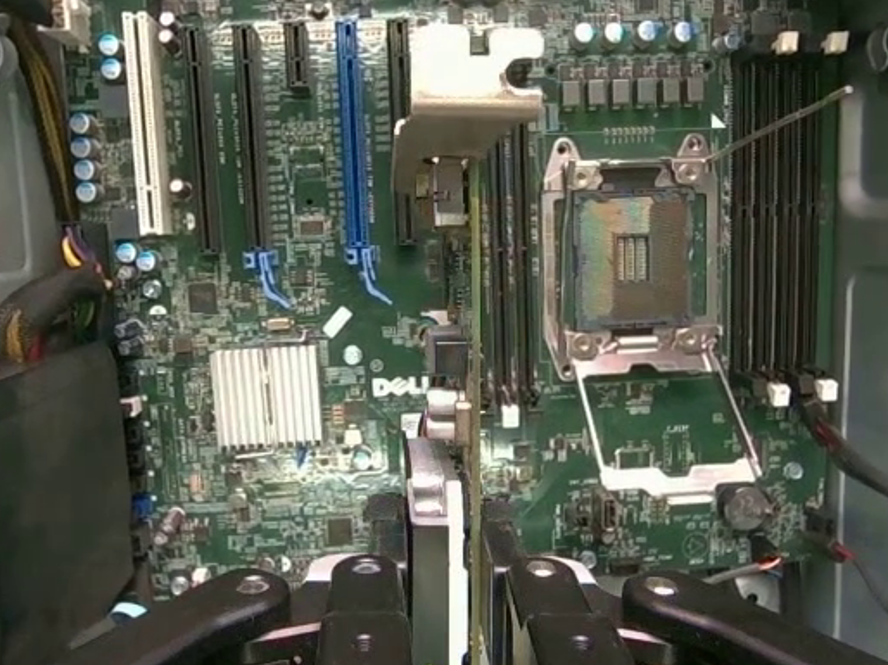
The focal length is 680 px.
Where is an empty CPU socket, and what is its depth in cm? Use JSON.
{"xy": [627, 249], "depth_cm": 29.0}
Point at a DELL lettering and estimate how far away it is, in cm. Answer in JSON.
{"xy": [399, 384], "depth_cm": 29.4}
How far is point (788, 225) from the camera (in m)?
0.290
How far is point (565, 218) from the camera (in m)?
0.287
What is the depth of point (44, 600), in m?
0.202
